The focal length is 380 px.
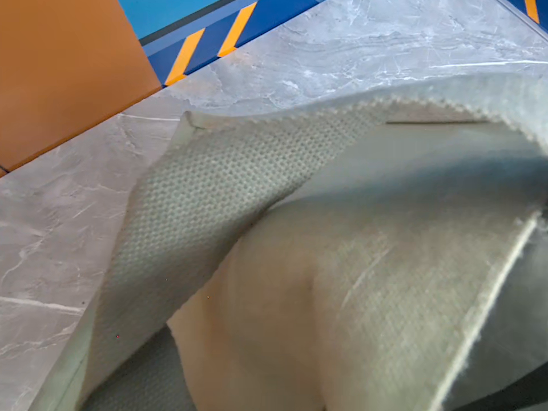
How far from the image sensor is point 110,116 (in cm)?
56.2

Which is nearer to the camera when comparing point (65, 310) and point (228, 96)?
point (65, 310)

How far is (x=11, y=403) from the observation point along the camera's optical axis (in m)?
0.434

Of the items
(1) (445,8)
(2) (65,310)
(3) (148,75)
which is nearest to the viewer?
(2) (65,310)

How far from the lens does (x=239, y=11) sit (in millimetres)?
550

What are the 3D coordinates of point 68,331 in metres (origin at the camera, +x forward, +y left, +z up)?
(0.454, 0.204, -0.122)

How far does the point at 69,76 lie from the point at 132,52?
7.2 cm

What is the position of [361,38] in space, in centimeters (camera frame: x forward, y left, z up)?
(58.1, -13.9, 24.4)

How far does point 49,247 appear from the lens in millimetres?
495

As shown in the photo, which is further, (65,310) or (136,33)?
(136,33)

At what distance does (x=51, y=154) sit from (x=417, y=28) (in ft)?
1.765

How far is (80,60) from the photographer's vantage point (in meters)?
0.485

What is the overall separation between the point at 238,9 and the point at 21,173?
1.082 feet

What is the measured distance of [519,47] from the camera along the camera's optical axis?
0.547 m

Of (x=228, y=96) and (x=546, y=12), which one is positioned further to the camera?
(x=546, y=12)

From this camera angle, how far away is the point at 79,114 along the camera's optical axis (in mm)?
536

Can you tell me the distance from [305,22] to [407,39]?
163 millimetres

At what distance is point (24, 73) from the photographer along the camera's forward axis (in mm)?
464

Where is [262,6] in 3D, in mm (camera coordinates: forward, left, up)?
(567, 10, 268)

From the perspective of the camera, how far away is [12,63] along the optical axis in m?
0.450

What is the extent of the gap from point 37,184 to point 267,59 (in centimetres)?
32.5

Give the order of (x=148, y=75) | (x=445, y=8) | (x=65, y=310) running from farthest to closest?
(x=445, y=8)
(x=148, y=75)
(x=65, y=310)

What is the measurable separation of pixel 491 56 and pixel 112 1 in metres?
0.515
